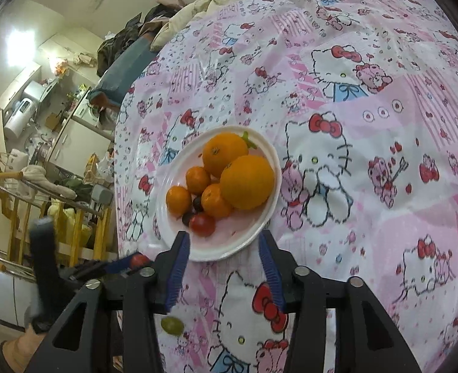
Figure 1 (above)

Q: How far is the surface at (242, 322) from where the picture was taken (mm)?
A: 173
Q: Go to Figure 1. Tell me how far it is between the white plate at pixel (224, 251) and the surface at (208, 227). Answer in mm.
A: 45
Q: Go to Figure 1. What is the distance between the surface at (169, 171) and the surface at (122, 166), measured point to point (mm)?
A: 239
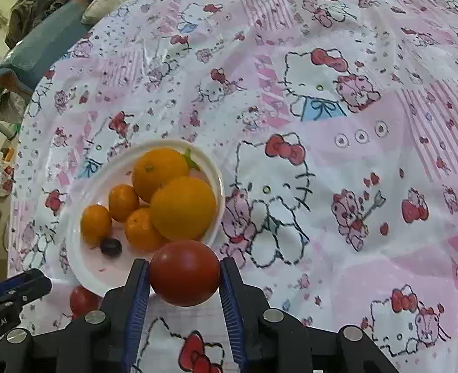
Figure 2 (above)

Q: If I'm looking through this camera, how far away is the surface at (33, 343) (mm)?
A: 53
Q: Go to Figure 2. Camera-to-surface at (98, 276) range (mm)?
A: 251
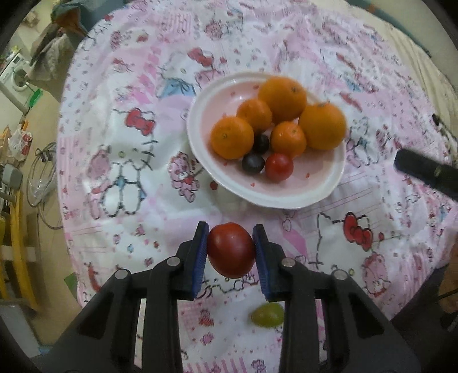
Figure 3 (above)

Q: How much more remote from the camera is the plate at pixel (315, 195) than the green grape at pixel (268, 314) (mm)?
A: 38
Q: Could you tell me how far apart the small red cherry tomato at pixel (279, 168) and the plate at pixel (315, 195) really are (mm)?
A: 48
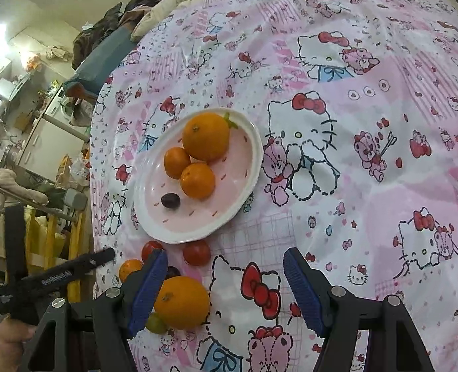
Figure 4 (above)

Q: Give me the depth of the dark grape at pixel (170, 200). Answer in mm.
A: 262
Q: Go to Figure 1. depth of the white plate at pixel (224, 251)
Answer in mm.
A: 202
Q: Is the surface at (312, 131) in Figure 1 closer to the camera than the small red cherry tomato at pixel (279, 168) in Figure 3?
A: No
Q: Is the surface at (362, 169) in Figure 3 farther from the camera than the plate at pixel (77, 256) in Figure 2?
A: No
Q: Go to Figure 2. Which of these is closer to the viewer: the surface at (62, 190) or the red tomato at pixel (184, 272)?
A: red tomato at pixel (184, 272)
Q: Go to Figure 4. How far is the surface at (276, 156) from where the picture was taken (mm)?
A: 217
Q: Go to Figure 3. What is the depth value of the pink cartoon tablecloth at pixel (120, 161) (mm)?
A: 174
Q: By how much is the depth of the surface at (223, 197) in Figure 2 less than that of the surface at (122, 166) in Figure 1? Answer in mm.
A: 207
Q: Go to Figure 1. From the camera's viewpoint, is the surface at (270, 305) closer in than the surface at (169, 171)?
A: Yes
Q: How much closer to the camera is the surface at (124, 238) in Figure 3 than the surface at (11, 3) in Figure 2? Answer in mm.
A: 1589
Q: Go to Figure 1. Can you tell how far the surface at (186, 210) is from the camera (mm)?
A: 266
